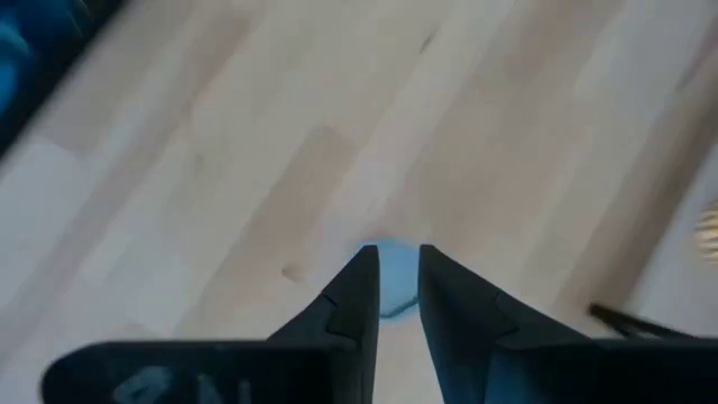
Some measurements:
Measured point to point, the surface at (637, 349) and the surface at (255, 283) are 30.7 centimetres apart.
As the crow flies, the surface at (408, 81) to the surface at (212, 322) is 27.5 centimetres.
Comparing the surface at (622, 38) with the surface at (227, 156), the object at greater depth is the surface at (622, 38).
Seen from the camera, the surface at (149, 320) lies at a depth of 30.1 centimetres.
The image puts the surface at (637, 349) at a depth of 3.4 centimetres.
The surface at (255, 283) appears at a camera distance of 31.2 centimetres.
From where the picture was taken, the surface at (408, 81) is about 33.7 centimetres away.
